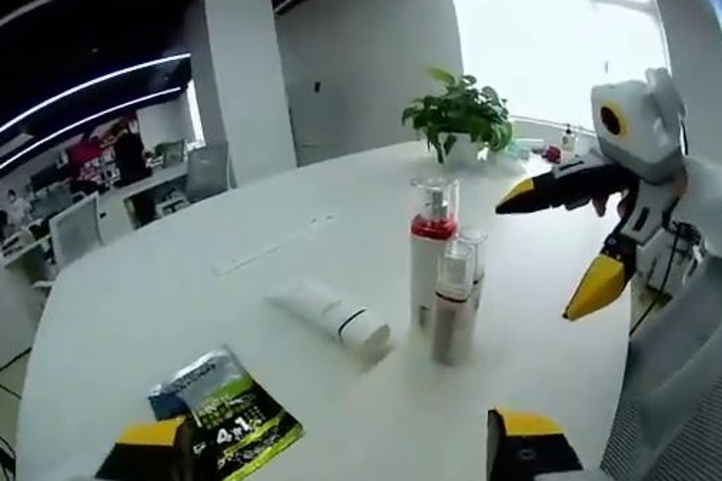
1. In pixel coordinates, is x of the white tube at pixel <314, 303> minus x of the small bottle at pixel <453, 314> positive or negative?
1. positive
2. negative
2
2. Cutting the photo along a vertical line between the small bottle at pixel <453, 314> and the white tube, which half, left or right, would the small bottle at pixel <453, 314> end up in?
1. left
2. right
2
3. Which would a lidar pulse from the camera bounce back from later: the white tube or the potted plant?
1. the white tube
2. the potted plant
2
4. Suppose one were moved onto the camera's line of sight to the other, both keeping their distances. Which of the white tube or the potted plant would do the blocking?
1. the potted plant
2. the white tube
2
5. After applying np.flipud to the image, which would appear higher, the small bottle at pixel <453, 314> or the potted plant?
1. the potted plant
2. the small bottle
2
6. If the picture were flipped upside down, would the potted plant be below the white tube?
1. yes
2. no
1
